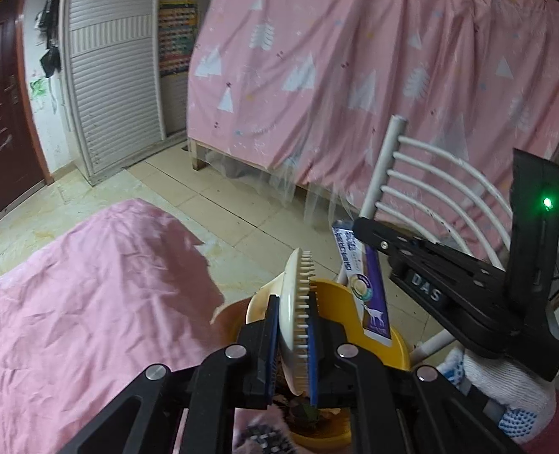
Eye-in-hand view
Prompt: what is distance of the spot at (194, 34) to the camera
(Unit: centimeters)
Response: 167.3 centimeters

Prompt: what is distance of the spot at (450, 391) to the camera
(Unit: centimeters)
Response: 4.9 centimeters

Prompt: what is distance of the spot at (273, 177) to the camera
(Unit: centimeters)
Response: 138.3 centimeters

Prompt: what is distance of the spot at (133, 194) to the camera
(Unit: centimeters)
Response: 155.7 centimeters

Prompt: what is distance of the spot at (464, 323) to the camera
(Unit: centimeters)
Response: 9.9 centimeters

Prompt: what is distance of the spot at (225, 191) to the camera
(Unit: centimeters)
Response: 161.1 centimeters

